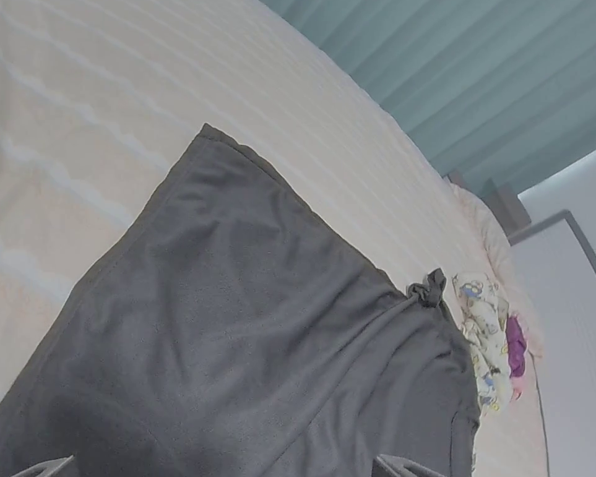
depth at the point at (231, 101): 433 mm
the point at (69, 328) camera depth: 140 mm
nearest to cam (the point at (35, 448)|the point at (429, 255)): the point at (35, 448)
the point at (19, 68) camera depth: 215 mm
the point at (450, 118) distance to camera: 1597 mm
